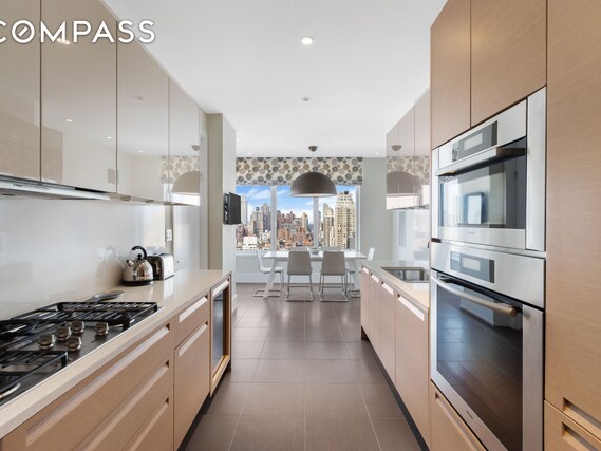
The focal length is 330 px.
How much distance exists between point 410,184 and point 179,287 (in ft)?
6.95

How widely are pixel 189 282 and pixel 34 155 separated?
1424mm

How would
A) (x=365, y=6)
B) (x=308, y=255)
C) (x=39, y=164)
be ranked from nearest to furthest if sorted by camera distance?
(x=39, y=164)
(x=365, y=6)
(x=308, y=255)

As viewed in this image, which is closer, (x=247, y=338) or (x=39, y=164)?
(x=39, y=164)

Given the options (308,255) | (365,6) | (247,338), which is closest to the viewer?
(365,6)

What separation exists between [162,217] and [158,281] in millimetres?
793

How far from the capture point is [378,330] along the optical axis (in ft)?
9.32

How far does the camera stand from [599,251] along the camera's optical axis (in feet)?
2.33

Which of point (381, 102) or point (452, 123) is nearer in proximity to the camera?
point (452, 123)

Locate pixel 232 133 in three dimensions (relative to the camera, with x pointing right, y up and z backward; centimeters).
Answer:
(-102, 139, -498)

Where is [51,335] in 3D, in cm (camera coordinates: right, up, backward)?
(-86, -38, -114)

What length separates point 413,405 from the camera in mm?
1895

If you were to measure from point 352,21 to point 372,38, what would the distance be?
28 centimetres

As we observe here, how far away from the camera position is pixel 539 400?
2.91 feet

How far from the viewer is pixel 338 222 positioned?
741 cm

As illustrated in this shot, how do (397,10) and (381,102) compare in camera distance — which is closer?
(397,10)

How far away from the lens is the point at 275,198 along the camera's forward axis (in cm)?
747

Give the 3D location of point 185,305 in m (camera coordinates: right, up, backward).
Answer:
(-0.62, -0.43, -1.79)

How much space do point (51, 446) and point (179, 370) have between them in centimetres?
87

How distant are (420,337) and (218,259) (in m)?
3.17

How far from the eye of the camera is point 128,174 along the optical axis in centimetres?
180

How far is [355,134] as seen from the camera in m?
5.38

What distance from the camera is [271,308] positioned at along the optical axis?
5.04m
